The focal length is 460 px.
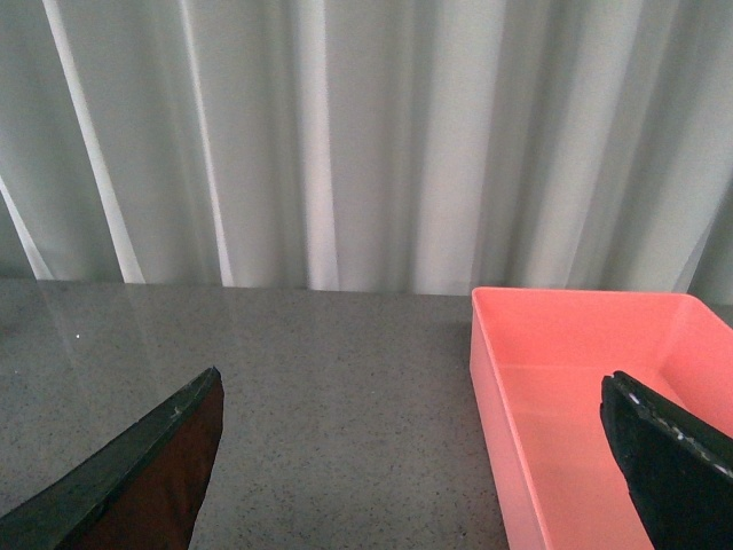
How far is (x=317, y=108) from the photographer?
575 mm

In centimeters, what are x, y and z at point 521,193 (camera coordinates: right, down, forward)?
(22.6, -12.7, 66.3)

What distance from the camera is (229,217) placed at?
0.66 metres

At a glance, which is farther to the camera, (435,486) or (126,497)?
(435,486)

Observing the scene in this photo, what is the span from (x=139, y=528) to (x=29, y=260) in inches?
32.38

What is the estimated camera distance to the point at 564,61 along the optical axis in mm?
551

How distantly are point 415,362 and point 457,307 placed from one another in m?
0.14

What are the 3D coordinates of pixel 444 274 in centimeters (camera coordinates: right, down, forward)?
(12.0, -0.9, 69.7)

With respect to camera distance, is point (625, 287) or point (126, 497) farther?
point (625, 287)

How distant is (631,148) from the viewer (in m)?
0.61

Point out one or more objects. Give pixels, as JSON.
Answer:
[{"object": "bin", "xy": [594, 402]}]

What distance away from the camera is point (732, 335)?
43.5 centimetres

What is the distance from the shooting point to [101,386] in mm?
521

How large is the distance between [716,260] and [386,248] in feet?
1.61

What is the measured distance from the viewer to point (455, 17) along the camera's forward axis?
51.9 cm

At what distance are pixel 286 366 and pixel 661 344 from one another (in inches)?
17.48

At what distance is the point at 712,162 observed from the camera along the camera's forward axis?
561mm

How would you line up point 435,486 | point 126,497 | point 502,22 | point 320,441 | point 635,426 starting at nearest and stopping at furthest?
point 126,497 → point 635,426 → point 435,486 → point 320,441 → point 502,22
